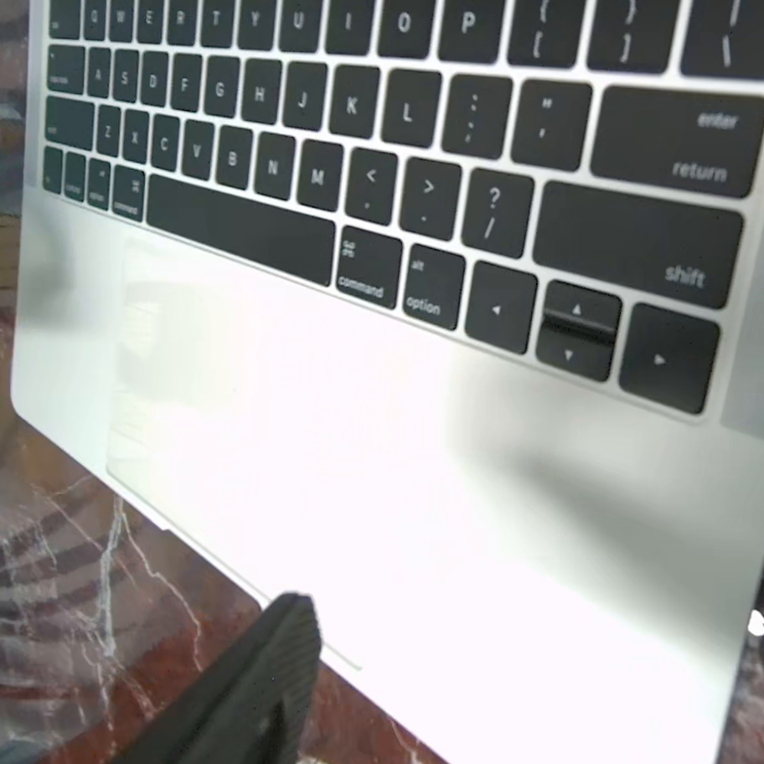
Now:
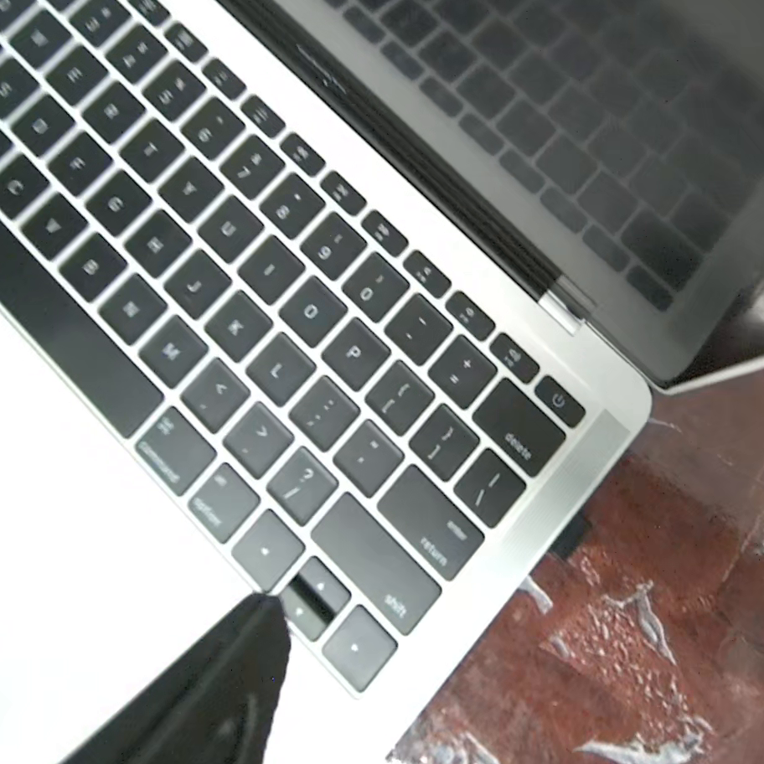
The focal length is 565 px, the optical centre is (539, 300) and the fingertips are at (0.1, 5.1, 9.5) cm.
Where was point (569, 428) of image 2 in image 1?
out of view
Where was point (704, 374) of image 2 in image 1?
out of view
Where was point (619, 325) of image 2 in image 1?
out of view
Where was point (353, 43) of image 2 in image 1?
out of view
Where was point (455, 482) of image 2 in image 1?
[677, 62]
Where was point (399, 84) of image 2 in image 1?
out of view
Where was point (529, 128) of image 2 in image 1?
out of view
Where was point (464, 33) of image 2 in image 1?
out of view
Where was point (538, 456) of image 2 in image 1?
out of view
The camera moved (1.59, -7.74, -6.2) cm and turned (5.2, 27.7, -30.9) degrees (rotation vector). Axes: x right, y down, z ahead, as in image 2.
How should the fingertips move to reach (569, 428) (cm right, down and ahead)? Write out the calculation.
In image 1: out of view, so can't triangulate
Estimated depth ≈ 17.5 cm
Right of the camera ≈ 0.9 cm
Down from the camera ≈ 3.7 cm
From the fingertips = (right, down, depth) - fingertips = (0.9, 3.7, 17.5) - (0.1, 5.1, 9.5) = (0.8, -1.4, 8.0) cm
Between the fingers? no
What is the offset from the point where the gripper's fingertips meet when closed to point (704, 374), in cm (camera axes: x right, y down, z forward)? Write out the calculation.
In image 1: out of view, so can't triangulate
Estimated depth ≈ 16.0 cm
Right of the camera = (x - centre x) × depth / focal length = (704 - 539) × 16.0 / 565 = 4.7 cm
Down from the camera = (y - centre y) × depth / focal length = (374 - 300) × 16.0 / 565 = 2.1 cm
From the fingertips = (right, down, depth) - fingertips = (4.7, 2.1, 16.0) - (0.1, 5.1, 9.5) = (4.6, -3.0, 6.5) cm
Between the fingers? no
